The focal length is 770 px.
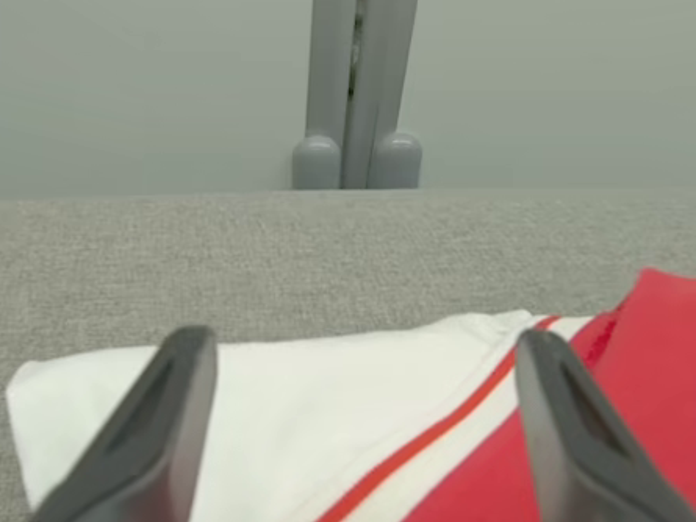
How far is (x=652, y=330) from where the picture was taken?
0.17m

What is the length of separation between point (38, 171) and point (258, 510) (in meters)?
0.52

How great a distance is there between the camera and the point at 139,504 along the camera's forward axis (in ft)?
0.25

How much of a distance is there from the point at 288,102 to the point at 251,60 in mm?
45

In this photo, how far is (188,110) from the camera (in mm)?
584

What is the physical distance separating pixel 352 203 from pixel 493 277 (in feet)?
0.26

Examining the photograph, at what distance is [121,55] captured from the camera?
0.55 metres

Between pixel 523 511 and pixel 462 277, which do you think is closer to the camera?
pixel 523 511

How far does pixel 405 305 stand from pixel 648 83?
48.8 cm

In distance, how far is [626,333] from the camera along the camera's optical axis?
0.565 feet

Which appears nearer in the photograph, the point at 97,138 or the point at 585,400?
the point at 585,400

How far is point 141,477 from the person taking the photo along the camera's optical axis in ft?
0.26

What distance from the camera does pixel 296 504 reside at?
0.14 metres

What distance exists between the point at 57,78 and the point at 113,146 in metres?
0.06

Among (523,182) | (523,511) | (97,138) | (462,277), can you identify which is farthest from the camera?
(523,182)

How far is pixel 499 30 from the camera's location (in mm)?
597

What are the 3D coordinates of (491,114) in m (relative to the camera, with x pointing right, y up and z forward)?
(0.120, 0.121, 0.643)

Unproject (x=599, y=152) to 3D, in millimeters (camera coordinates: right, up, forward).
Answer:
(226, 97, 692)

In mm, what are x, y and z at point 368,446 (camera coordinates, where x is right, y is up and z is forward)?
(4, -36, 145)

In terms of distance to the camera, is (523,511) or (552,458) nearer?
(552,458)

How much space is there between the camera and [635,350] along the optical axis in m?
0.17

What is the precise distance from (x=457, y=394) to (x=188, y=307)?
0.394ft

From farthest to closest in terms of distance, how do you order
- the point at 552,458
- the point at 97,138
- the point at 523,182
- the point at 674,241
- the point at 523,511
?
the point at 523,182, the point at 97,138, the point at 674,241, the point at 523,511, the point at 552,458
